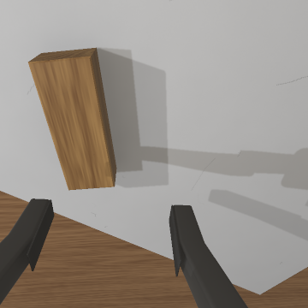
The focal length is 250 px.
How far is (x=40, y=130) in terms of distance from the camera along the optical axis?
0.17m

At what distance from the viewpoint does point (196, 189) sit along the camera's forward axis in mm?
205

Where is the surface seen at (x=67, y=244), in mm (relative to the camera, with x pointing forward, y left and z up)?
(238, 85, -89)

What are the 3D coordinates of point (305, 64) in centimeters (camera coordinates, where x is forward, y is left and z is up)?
(15.5, -8.9, 5.3)

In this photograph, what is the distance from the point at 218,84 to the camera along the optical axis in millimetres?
158

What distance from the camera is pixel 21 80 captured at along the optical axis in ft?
0.48

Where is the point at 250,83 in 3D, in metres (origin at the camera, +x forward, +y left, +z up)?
(0.159, -0.059, 0.044)

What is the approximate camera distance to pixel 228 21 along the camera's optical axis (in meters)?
0.14

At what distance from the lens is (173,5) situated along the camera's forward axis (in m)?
0.13

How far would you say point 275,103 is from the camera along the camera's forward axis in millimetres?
168

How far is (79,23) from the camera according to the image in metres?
0.13

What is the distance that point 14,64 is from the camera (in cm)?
14.2
